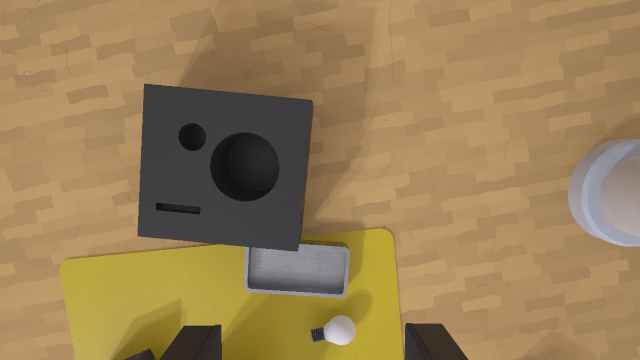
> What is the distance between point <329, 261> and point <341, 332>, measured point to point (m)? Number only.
0.060
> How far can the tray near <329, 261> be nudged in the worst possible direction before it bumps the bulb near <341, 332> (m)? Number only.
0.018
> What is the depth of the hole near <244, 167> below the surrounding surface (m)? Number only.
0.054
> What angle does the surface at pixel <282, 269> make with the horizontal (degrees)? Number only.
0
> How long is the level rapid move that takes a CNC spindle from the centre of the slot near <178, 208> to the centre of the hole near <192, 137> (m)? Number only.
0.054
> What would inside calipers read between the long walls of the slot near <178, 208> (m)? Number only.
0.006
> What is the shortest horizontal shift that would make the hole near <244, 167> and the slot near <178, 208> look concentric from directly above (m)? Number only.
0.059
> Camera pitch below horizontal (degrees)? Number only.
83
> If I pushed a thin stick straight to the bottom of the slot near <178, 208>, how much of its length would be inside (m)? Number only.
0.008
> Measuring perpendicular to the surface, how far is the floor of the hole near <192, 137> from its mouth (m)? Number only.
0.026
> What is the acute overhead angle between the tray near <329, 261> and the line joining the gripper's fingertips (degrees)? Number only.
4
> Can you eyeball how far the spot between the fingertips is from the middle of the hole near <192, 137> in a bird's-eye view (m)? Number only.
0.117
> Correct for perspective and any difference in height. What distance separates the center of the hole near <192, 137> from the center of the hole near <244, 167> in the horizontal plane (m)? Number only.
0.043
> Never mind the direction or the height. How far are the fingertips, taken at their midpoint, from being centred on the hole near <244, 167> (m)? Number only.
0.075
